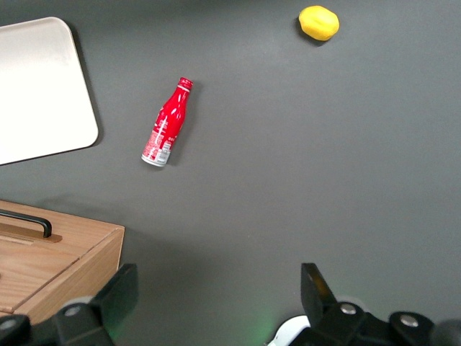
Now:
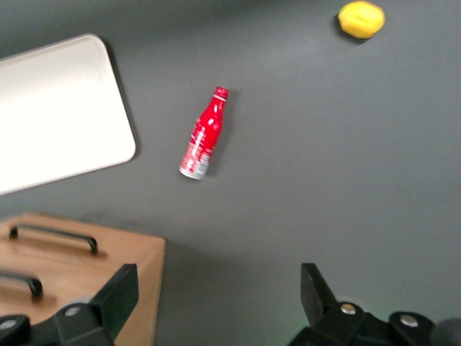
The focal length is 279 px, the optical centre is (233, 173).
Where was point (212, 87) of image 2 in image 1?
[177, 78]
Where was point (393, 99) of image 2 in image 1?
[347, 99]
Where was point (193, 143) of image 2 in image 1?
[156, 131]
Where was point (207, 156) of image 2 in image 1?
[168, 144]
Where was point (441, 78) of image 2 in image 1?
[389, 82]
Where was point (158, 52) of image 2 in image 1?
[124, 40]
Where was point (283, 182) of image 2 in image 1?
[243, 173]
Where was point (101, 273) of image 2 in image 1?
[52, 254]
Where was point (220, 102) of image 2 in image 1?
[184, 93]
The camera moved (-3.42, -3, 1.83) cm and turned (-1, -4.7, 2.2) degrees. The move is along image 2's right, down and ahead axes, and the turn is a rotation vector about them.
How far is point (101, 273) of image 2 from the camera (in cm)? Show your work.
In image 1: (52, 254)
Lens distortion: small
Without the rotation = (52, 254) rotated by (1, 4.7, -2.2) degrees = (87, 251)
Parallax in y = 251 − 273 = -22 px
Pixels from centre = 251 − 173 = 78 px
Depth = (focal length × move down − pixels from centre × move ahead) / parallax = (279 × (-3) − 78 × 1.83) / (-22) = (-837 − 142.74) / (-22) = -979.74 / (-22) = 44.5 cm
